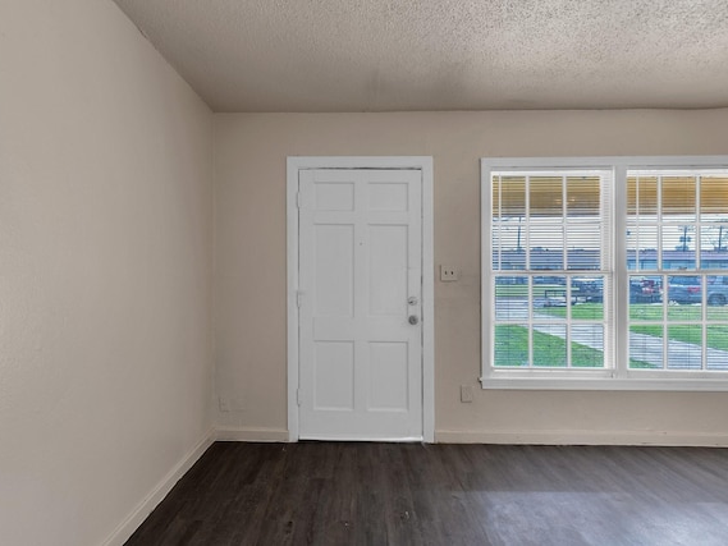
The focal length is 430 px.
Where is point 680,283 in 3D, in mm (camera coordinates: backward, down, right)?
(-3266, 78, 2360)

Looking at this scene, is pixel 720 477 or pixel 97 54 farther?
pixel 720 477

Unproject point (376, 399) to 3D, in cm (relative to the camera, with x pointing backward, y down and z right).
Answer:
(-321, 96, 9)

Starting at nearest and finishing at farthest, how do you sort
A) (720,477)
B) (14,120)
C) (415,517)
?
(14,120) < (415,517) < (720,477)

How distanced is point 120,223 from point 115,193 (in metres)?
0.14

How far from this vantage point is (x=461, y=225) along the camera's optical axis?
3.23 m

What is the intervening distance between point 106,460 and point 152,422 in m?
0.42

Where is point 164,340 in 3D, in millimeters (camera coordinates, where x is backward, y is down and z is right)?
(-2398, 390, -1146)

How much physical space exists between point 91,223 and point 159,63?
114 cm

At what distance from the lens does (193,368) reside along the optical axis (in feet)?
9.28

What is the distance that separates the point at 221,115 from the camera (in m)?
3.22

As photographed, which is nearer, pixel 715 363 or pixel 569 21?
pixel 569 21

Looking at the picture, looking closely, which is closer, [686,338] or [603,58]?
[603,58]

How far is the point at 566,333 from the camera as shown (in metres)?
3.28

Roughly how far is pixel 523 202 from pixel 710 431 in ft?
7.05

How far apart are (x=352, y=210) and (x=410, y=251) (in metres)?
0.53

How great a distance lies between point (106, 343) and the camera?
184 centimetres

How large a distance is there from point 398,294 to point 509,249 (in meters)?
0.92

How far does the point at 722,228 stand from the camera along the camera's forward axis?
10.7 feet

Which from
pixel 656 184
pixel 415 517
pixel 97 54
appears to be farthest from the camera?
pixel 656 184

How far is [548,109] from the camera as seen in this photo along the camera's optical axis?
3217 millimetres

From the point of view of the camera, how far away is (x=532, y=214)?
3249 mm

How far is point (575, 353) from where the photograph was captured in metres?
3.27
